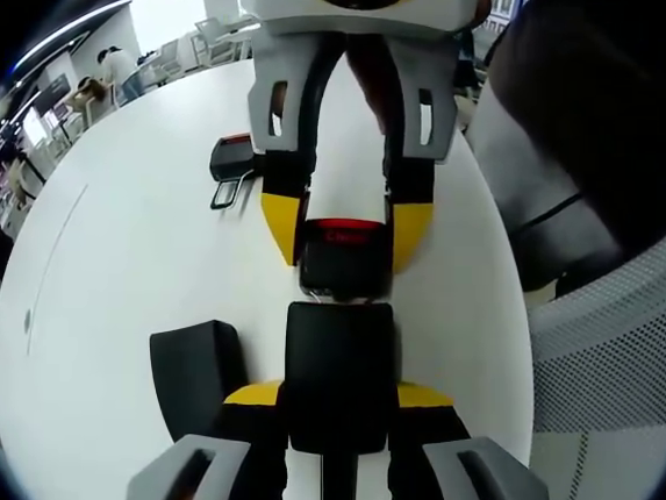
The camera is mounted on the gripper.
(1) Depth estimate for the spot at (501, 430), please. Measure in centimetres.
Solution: 9.5cm
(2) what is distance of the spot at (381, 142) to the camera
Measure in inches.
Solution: 8.8in
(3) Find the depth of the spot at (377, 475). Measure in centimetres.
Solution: 9.1cm
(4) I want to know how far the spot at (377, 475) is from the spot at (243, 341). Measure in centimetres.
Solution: 11.2cm
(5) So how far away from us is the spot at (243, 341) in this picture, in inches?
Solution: 5.2in
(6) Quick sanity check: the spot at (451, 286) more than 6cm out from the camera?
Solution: Yes
